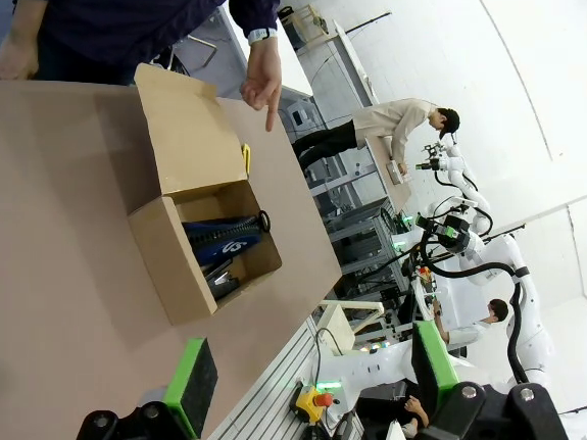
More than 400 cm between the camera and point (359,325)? no
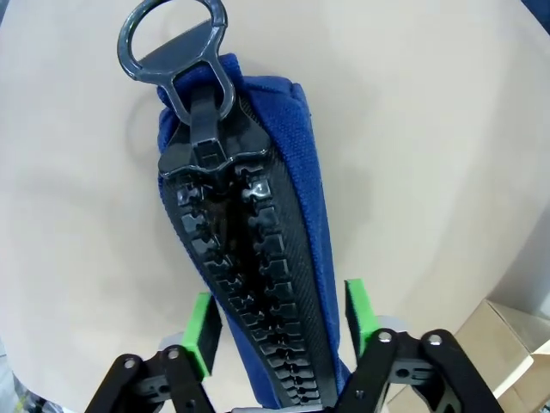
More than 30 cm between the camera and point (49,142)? no
